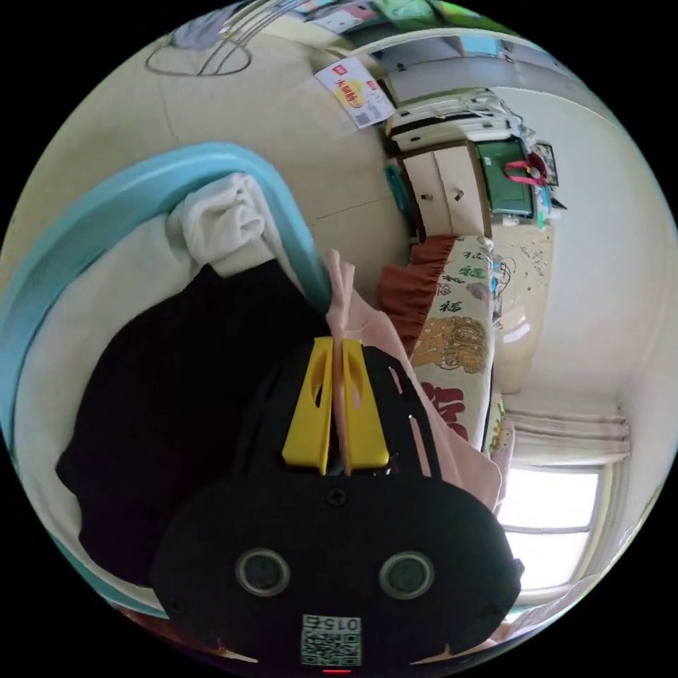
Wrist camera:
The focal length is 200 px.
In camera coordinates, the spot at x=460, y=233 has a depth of 34.3 in.
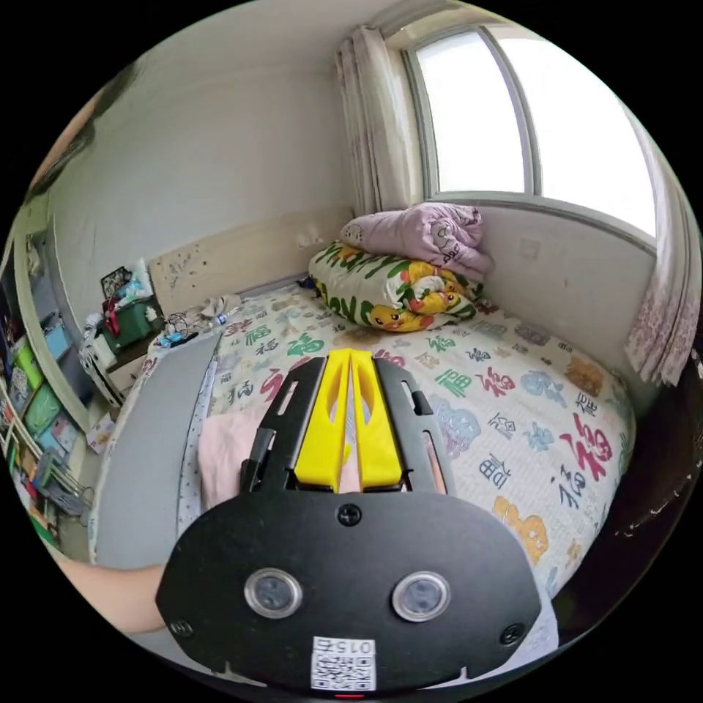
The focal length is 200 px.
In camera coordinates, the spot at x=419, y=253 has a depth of 31.0 in.
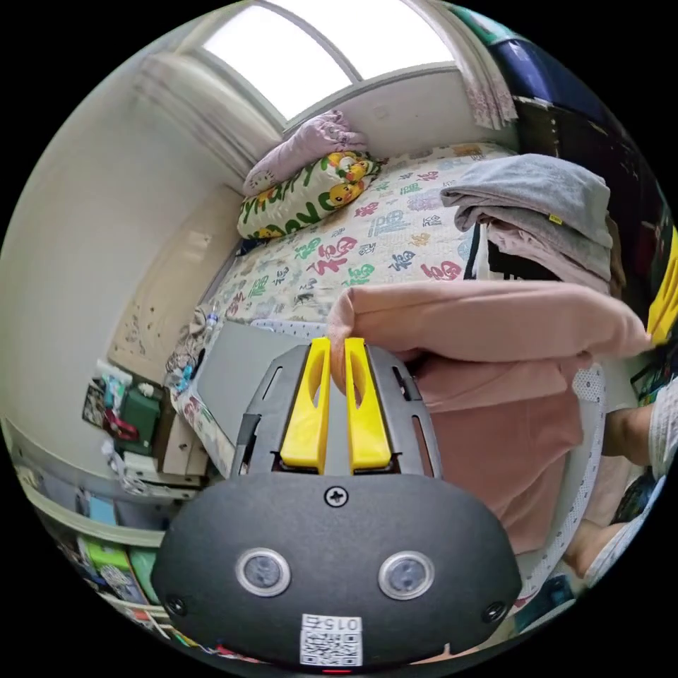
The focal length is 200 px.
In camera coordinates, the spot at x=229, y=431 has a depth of 27.3 in.
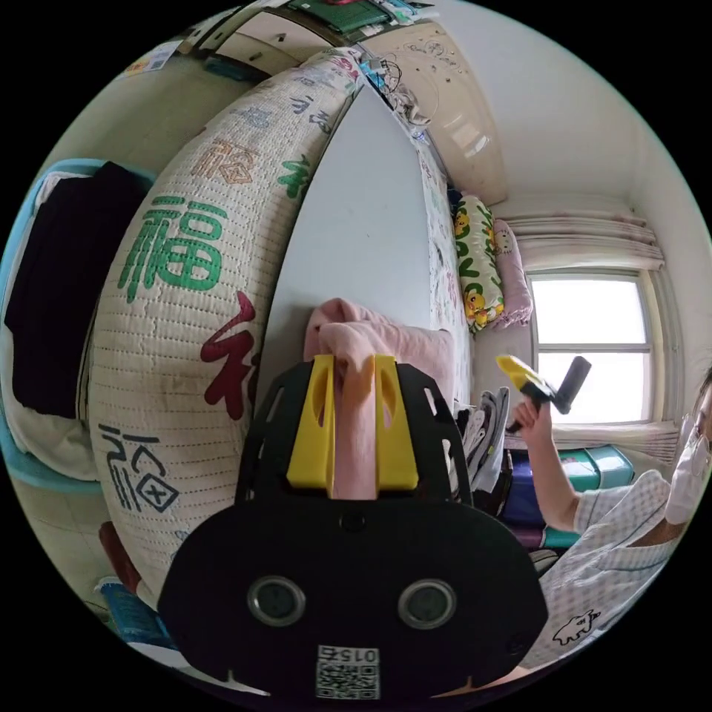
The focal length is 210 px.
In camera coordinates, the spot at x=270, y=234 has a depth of 7.5 in.
